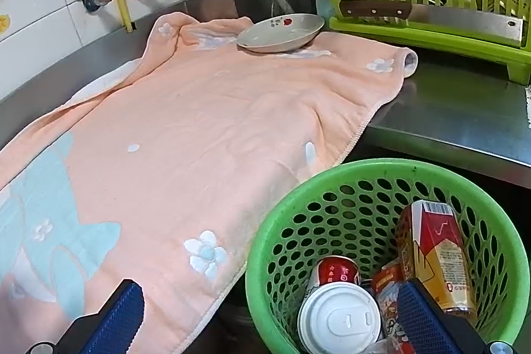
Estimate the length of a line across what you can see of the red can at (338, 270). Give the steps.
Actual size ≈ 5.9 cm
Endpoints: (310, 277), (357, 266)
Size in pixels = √((357 − 310)² + (277 − 266)²) = 48 px
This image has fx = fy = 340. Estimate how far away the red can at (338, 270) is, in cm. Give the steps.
Depth = focal length × actual size / size in pixels = 340 × 5.9 / 48 = 41.8 cm
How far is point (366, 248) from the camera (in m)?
0.454
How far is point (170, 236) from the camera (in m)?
0.302
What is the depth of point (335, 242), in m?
0.432
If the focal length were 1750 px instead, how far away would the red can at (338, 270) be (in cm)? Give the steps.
Depth = focal length × actual size / size in pixels = 1750 × 5.9 / 48 = 215.1 cm
